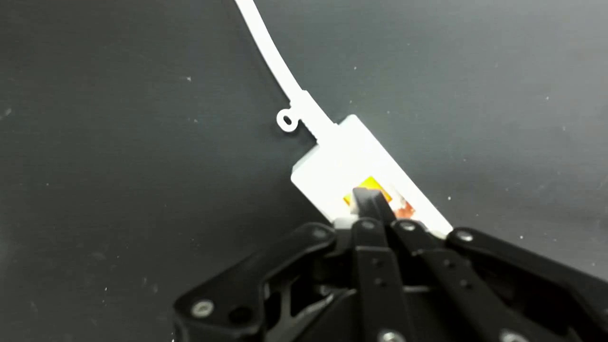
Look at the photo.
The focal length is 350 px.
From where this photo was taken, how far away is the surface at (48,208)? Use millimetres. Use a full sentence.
From where the picture was taken, the surface at (48,208) is about 249 mm away.

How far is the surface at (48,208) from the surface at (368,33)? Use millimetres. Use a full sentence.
The actual distance between the surface at (48,208) and the surface at (368,33) is close to 250 mm.

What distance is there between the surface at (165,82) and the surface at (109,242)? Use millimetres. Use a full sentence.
The straight-line distance between the surface at (165,82) and the surface at (109,242) is 125 mm.

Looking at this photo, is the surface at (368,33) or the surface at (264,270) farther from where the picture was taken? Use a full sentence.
Of the surface at (368,33) and the surface at (264,270), the one farther from the camera is the surface at (368,33).

